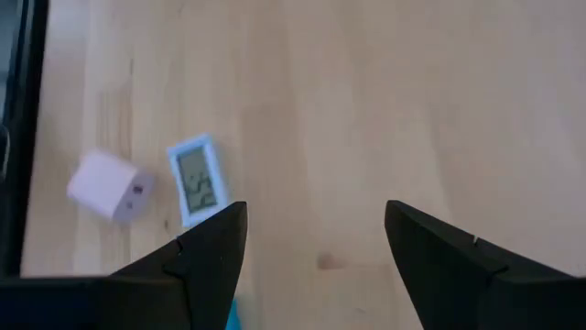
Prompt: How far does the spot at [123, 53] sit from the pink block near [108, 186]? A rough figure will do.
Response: 0.13 meters

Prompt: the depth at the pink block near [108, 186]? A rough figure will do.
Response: 0.21 meters

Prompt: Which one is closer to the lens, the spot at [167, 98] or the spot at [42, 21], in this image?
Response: The spot at [167, 98]

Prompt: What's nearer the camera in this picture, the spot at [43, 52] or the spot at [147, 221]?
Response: The spot at [147, 221]

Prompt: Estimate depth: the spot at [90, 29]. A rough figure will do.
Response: 0.28 meters

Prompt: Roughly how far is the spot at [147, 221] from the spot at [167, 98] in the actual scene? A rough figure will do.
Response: 0.10 meters

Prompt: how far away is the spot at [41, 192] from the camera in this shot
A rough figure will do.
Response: 0.25 meters

